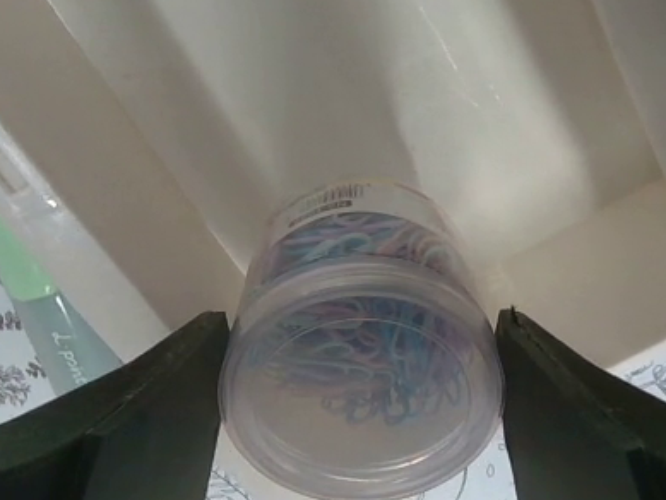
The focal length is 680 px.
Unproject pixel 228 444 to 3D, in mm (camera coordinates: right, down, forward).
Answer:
(-25, 46, 161)

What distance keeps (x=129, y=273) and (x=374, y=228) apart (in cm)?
5.3

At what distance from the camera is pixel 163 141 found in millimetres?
207

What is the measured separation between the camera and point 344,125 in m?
0.212

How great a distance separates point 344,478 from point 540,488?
0.143 feet

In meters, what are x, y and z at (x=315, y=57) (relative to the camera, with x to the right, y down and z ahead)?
(-0.005, -0.058, 0.202)

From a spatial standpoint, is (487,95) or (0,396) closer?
(487,95)

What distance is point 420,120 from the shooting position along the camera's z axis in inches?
8.42

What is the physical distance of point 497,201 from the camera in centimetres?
22.9

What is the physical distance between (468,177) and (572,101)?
4.2 centimetres

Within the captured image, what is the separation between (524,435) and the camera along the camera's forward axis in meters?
0.122

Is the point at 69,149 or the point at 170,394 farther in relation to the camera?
the point at 69,149

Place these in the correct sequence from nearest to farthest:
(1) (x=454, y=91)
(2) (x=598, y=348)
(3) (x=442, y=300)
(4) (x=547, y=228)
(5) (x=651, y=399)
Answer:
(5) (x=651, y=399)
(3) (x=442, y=300)
(2) (x=598, y=348)
(1) (x=454, y=91)
(4) (x=547, y=228)

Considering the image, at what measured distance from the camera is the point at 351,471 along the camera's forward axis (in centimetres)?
13.9

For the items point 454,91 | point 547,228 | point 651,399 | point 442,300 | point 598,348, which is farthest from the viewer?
point 547,228

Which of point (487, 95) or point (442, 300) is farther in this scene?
point (487, 95)

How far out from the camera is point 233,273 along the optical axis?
0.218 meters

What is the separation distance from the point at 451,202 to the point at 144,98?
4.07 inches

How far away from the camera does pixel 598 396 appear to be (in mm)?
92

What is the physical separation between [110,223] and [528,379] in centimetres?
9.2

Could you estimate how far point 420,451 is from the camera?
138 millimetres

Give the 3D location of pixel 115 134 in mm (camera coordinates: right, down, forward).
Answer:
(-57, -30, 178)
